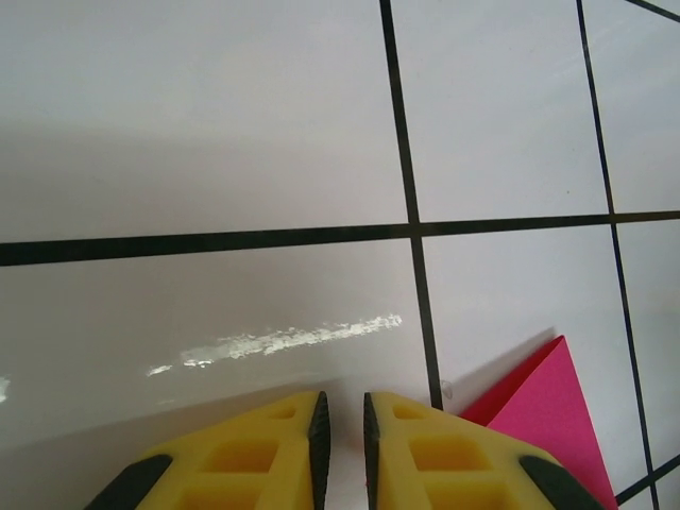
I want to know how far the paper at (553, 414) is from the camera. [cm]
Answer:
approximately 13.2 cm
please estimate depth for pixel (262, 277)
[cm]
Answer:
approximately 9.3 cm
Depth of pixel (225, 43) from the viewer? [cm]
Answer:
approximately 9.4 cm
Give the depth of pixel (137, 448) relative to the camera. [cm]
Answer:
approximately 7.8 cm
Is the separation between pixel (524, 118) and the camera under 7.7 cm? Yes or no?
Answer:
no
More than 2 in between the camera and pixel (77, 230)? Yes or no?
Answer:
yes
